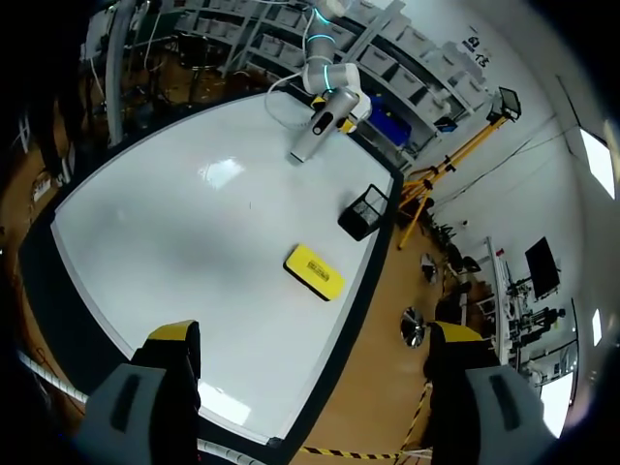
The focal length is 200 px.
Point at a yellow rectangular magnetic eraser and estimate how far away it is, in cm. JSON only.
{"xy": [302, 263], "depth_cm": 34.5}
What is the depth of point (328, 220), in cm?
45.7
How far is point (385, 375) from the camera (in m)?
1.187
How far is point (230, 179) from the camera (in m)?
0.375
